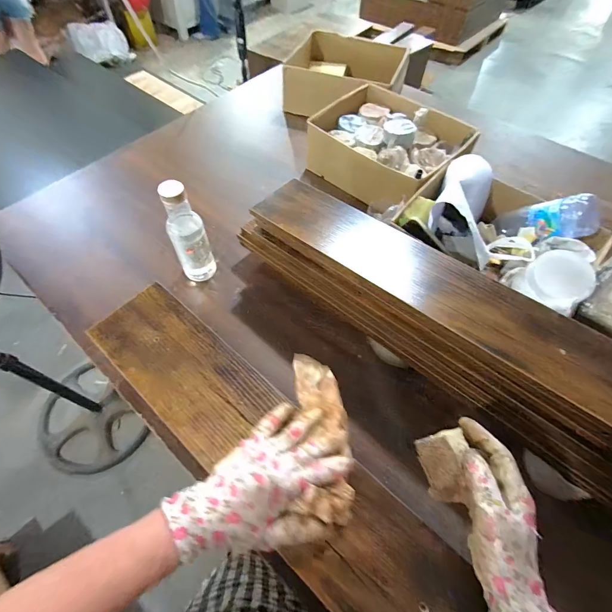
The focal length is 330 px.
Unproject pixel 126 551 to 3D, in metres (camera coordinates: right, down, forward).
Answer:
(-0.159, 0.216, 0.284)

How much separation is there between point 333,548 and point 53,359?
62.86 inches

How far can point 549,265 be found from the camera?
52.2cm

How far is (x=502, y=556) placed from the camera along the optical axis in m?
0.283

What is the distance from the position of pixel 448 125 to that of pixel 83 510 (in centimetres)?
159.9

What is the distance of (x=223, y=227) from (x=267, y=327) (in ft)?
0.917

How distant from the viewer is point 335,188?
82.0 cm

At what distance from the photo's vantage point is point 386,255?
1.720 ft

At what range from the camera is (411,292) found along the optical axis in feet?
1.619

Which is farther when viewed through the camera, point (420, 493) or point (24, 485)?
point (24, 485)

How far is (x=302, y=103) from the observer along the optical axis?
992 millimetres

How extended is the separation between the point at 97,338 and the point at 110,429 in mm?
1027

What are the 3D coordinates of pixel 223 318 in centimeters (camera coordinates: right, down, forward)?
(-16.0, 2.3, 62.7)

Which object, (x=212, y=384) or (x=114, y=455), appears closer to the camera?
(x=212, y=384)

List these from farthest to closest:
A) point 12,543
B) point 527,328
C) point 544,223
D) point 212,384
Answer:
1. point 12,543
2. point 544,223
3. point 527,328
4. point 212,384

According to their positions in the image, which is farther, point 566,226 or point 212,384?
point 566,226

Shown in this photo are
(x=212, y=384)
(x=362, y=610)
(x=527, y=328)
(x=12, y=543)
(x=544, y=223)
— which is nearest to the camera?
(x=362, y=610)

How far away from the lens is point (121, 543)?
28.8 centimetres

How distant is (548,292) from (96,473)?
1.438 metres

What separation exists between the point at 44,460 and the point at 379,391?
4.245 feet

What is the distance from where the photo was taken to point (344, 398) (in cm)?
59.3

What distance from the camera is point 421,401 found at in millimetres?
545

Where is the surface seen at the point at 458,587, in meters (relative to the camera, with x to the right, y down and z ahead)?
(0.141, 0.262, 0.314)
